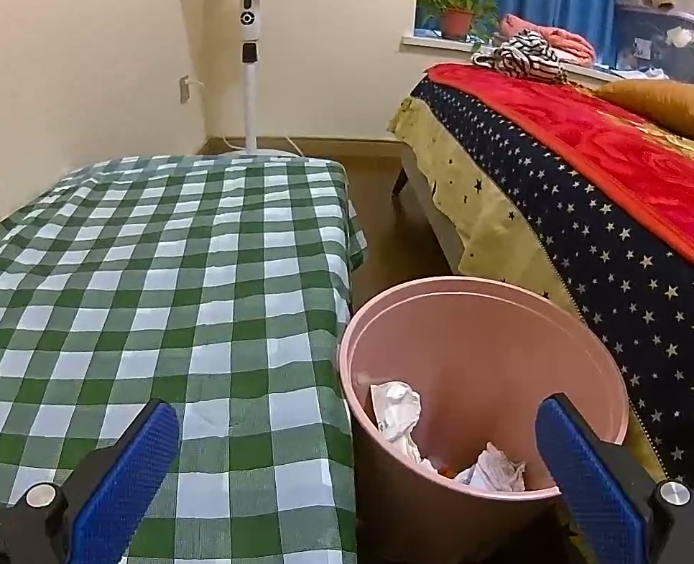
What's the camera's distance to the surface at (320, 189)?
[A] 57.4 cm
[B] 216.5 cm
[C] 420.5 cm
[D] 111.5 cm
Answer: A
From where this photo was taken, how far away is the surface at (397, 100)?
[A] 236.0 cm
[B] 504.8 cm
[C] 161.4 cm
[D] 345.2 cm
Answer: C
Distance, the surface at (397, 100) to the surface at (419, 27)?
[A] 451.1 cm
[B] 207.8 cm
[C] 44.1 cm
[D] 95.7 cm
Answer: C
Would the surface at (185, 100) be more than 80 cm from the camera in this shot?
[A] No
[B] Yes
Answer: B
